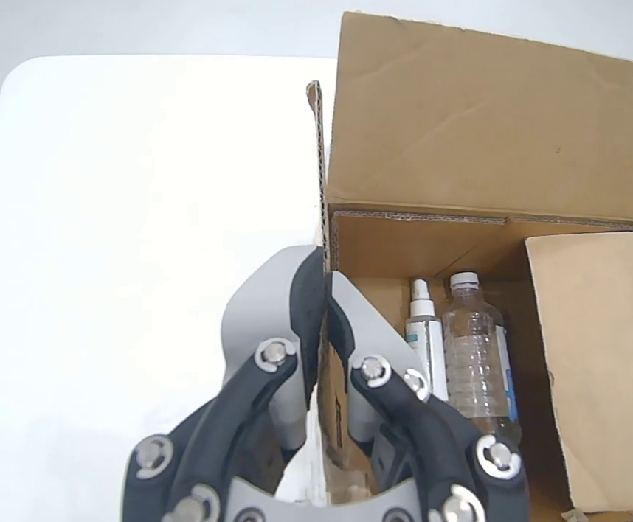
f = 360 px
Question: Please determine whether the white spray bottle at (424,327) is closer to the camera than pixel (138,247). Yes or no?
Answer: Yes

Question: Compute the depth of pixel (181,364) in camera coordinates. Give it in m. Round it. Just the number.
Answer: 0.36

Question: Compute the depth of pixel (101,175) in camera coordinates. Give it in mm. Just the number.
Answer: 417

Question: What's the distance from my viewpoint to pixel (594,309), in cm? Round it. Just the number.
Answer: 27

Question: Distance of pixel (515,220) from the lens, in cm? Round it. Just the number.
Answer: 27

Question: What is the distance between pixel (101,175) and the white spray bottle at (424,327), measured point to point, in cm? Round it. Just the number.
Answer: 40

